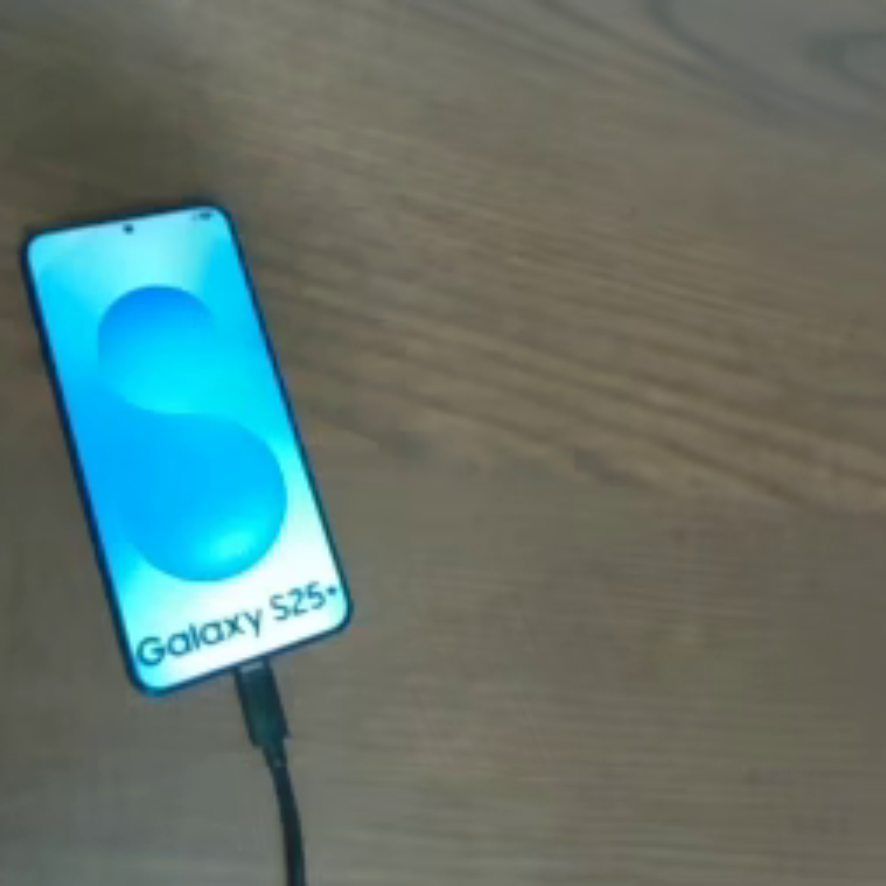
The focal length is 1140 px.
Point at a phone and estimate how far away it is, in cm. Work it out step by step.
Location: (208, 523)
Endpoints: (110, 217), (246, 659)
Size in the image = √((246 - 110)² + (659 - 217)²) = 462 px
True size ≈ 15.4 cm
Depth = focal length × true size / size in the image = 1140 × 15.4 / 462 = 38.0 cm
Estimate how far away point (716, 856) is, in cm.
40.4
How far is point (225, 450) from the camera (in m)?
0.379
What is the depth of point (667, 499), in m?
0.453
